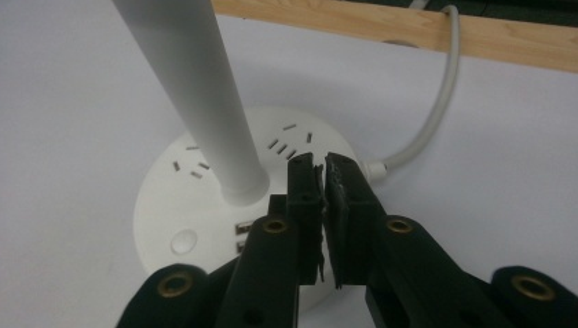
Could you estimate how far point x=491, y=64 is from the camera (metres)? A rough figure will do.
0.22 metres
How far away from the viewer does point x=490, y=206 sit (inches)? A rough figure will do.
6 inches
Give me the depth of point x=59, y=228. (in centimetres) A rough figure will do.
18 centimetres
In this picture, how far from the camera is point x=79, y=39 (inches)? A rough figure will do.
13 inches
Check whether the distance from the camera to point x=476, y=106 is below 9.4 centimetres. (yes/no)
no
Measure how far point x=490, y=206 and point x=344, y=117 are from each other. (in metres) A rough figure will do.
0.10 metres
